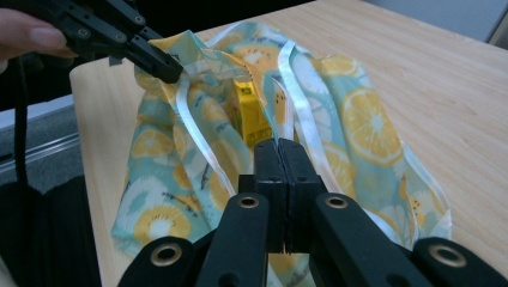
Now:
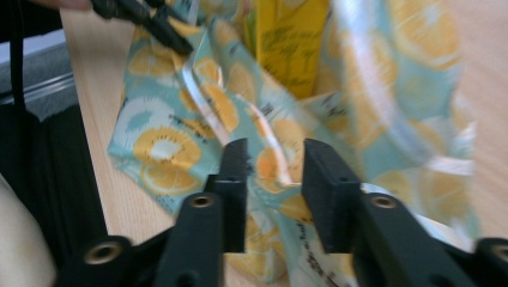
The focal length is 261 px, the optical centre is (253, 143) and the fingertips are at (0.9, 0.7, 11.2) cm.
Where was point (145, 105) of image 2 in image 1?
[142, 185]
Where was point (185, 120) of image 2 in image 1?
[177, 196]
